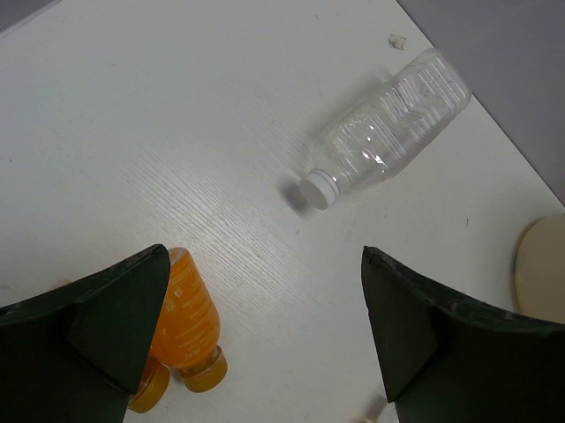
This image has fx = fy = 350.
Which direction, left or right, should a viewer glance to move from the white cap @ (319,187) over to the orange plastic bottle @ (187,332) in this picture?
left
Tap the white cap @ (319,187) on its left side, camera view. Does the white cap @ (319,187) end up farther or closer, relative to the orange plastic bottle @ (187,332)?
farther
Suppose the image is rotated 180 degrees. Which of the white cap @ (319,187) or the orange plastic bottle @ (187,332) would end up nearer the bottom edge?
the white cap
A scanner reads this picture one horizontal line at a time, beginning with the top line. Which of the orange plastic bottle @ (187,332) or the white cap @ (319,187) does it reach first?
the white cap
